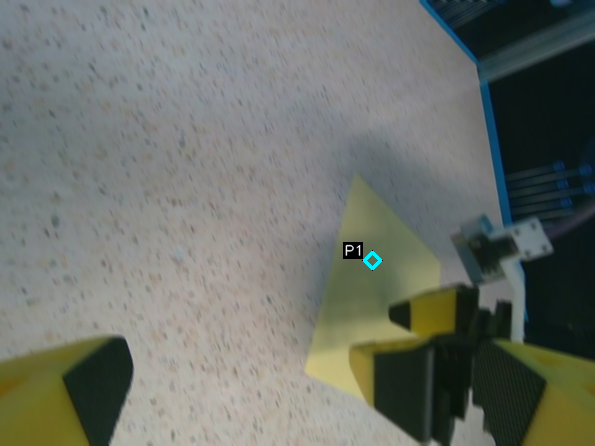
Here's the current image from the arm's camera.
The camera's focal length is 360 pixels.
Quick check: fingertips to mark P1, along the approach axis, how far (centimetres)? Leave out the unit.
22.8
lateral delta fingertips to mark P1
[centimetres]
6.7 to the right
